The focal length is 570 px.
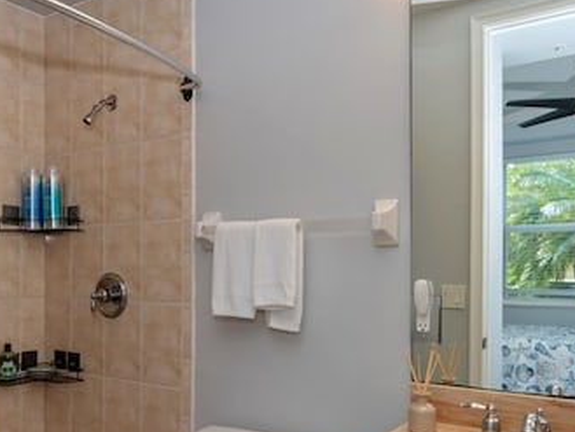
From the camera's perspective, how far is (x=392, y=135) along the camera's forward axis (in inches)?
66.0

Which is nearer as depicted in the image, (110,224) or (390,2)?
(390,2)

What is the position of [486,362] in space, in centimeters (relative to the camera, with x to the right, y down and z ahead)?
(52, 39, 153)

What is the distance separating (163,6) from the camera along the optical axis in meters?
2.12

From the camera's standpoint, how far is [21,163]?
90.6 inches

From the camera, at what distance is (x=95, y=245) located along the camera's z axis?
86.0 inches

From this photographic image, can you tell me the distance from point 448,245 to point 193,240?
2.80ft

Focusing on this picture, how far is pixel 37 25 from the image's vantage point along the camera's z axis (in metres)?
2.41

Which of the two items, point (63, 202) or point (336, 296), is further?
point (63, 202)

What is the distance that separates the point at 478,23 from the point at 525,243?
0.60 m

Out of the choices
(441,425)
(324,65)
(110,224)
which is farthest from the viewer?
(110,224)

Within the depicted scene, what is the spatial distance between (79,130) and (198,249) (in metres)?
0.77

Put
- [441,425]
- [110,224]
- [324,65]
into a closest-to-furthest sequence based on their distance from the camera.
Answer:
[441,425] → [324,65] → [110,224]

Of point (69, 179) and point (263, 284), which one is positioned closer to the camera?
point (263, 284)

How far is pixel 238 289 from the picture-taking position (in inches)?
70.1

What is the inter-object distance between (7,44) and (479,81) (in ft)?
5.96

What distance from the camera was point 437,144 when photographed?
1.63 metres

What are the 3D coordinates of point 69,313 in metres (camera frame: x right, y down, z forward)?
(-0.90, 0.40, 2.24)

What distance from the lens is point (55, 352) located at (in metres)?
2.28

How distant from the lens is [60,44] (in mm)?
2372

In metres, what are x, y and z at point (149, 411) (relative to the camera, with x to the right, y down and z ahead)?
(-0.51, 0.72, 2.00)

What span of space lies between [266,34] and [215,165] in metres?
0.45

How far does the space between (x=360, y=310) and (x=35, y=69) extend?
1.72 meters
